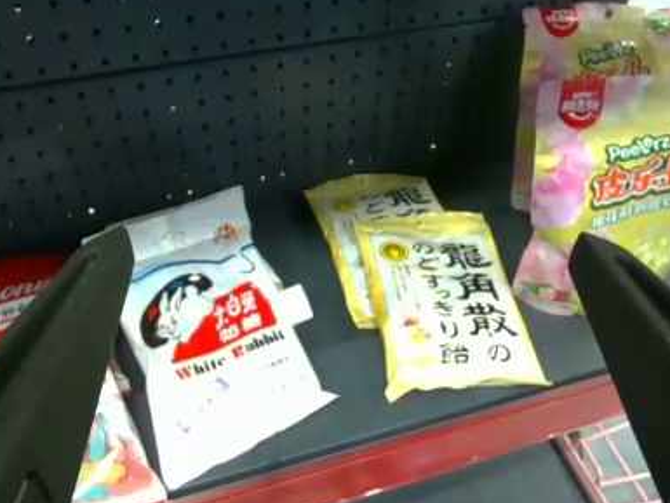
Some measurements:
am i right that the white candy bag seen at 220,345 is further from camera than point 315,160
no
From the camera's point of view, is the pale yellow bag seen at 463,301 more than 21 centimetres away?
yes
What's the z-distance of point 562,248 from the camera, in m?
0.466
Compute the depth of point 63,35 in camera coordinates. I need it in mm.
439
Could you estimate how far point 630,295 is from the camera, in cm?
10.8
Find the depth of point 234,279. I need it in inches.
18.2
